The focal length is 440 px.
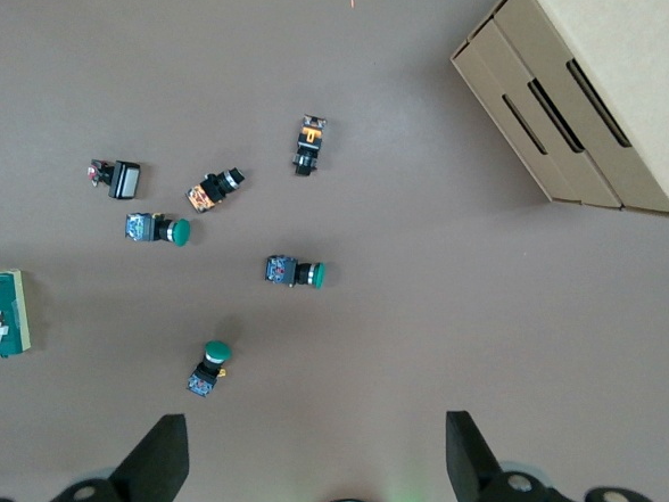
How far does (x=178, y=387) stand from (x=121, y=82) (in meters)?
0.445

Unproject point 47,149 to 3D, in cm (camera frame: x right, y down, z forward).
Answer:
(-39.8, -14.0, 61.8)

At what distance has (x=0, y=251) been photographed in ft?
2.110

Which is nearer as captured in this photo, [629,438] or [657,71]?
[657,71]

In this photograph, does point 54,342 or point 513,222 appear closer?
point 513,222

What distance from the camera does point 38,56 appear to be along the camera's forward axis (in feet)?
1.962

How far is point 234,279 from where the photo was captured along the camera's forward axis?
643 millimetres

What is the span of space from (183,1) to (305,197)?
298mm

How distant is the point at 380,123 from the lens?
23.62 inches

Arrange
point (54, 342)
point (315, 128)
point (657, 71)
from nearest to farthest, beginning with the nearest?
1. point (657, 71)
2. point (315, 128)
3. point (54, 342)

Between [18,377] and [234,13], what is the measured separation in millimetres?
625

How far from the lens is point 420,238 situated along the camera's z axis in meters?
0.625

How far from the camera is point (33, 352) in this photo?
67.2 cm

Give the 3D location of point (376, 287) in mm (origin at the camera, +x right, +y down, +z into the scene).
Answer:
(61, 53, 640)

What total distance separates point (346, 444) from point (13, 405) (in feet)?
1.716

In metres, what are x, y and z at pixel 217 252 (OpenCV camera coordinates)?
(-0.167, 0.002, 0.637)

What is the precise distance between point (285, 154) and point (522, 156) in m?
0.326

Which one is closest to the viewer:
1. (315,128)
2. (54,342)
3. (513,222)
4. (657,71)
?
(657,71)

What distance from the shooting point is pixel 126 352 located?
66.8 centimetres

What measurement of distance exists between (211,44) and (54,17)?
20.8cm

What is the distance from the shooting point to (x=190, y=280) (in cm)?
64.6

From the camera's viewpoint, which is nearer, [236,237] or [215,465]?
[236,237]

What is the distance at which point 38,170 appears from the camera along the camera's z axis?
24.55 inches
